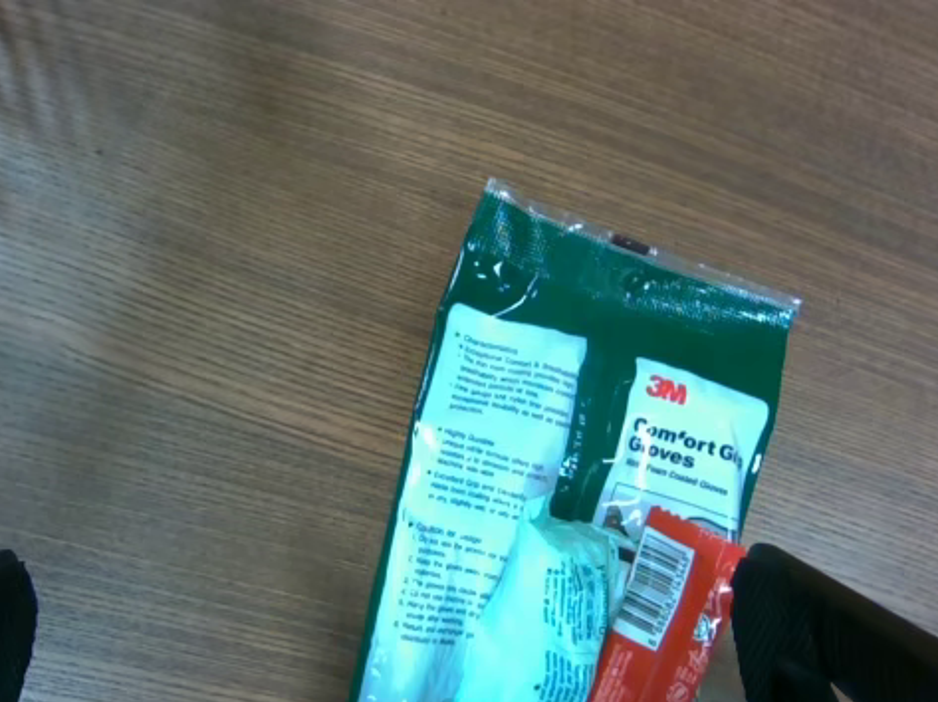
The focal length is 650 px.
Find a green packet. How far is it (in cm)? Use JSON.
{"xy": [601, 387], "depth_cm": 23.1}
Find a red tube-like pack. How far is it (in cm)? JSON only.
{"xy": [671, 621], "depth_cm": 18.7}
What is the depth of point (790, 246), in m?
0.266
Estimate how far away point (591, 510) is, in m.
0.229
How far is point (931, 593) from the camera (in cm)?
26.1
